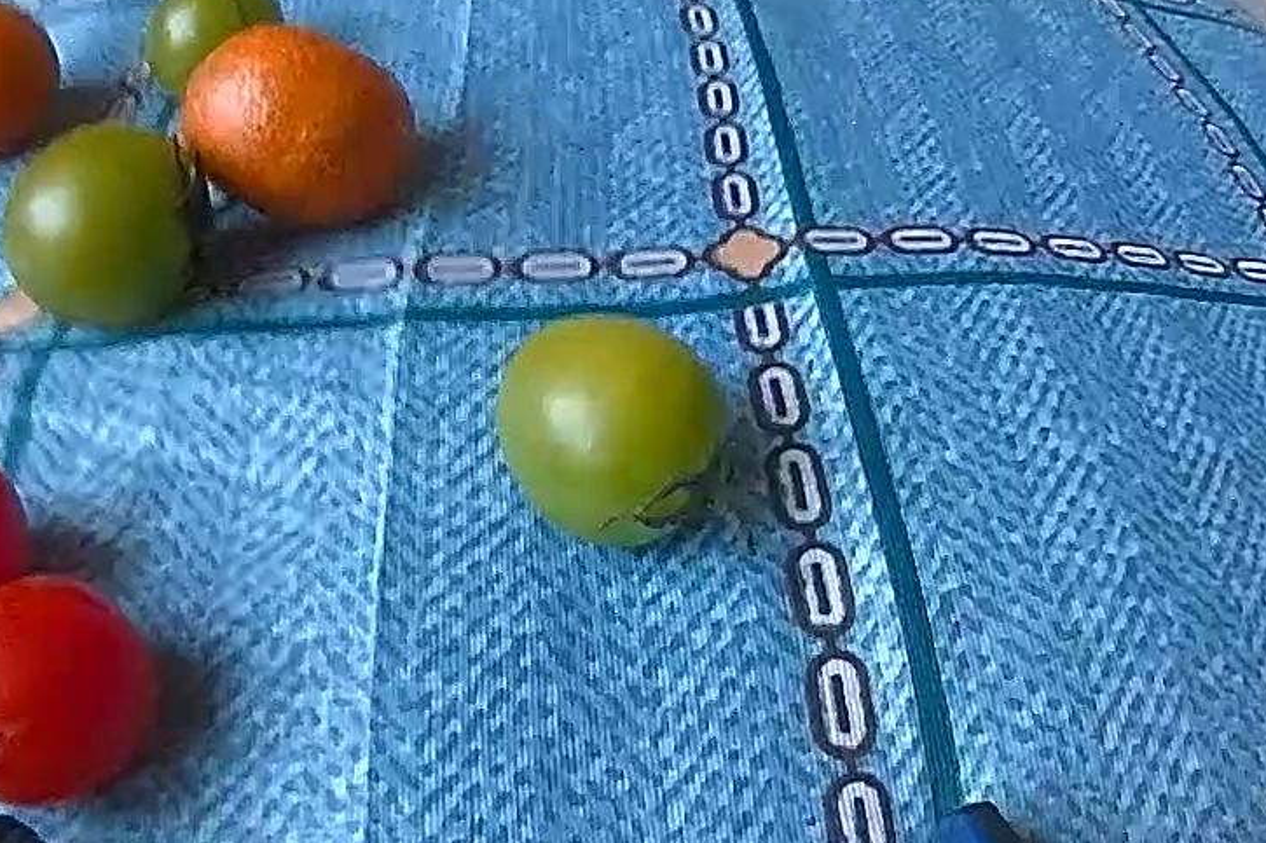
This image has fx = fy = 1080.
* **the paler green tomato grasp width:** 28 mm
